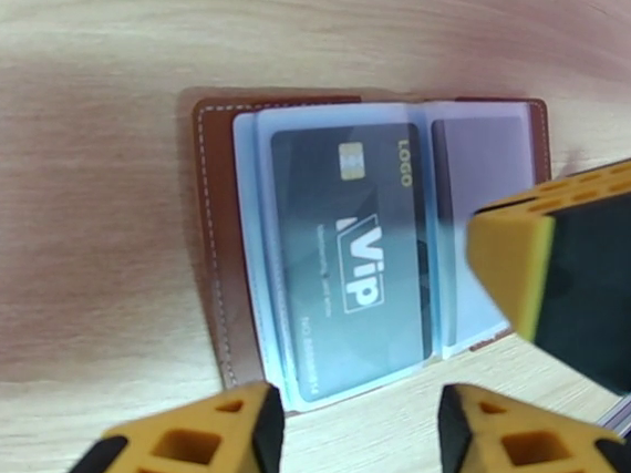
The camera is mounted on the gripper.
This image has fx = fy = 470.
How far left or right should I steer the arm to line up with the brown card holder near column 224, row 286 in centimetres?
left by 4.1 cm

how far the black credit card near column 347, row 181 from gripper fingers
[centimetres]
7.0 cm

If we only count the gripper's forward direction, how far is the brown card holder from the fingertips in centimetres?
4.7 cm

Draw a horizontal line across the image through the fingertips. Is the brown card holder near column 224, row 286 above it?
yes

